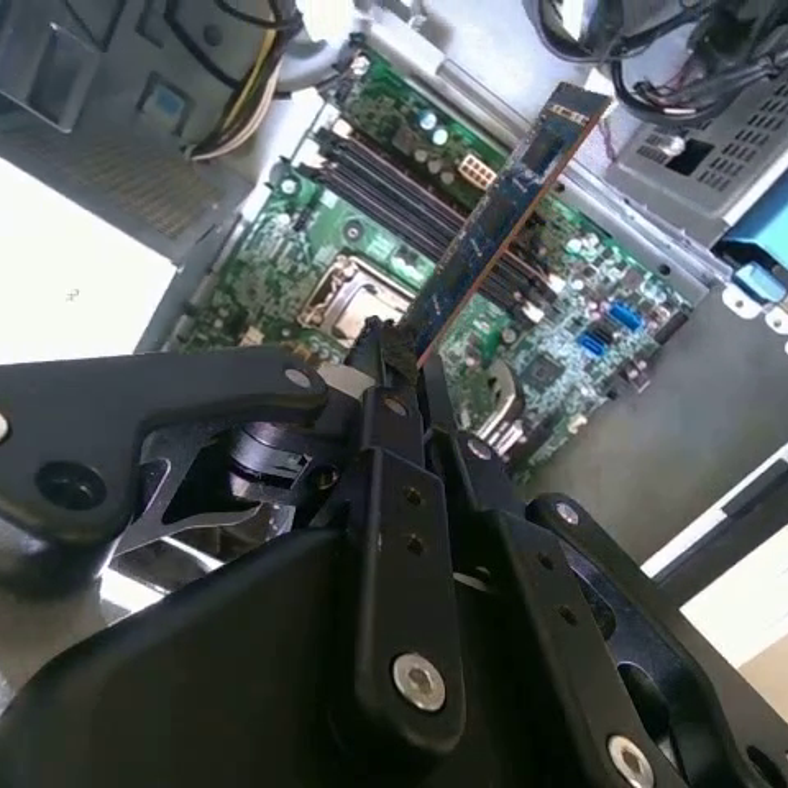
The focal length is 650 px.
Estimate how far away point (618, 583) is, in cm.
10.1
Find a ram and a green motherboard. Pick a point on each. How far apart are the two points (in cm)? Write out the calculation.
Ram: pixel (506, 206), depth: about 15.1 cm
Green motherboard: pixel (585, 327), depth: about 39.5 cm
Gap in the image plane: about 9.6 cm
Depth gap = 39.5 - 15.1 = 24.4 cm
Total distance = sqrt(gap in the image plane^2 + depth gap^2) = sqrt(9.6^2 + 24.4^2) = 26.2 cm
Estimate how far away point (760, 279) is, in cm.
22.8
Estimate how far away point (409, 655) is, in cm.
6.5
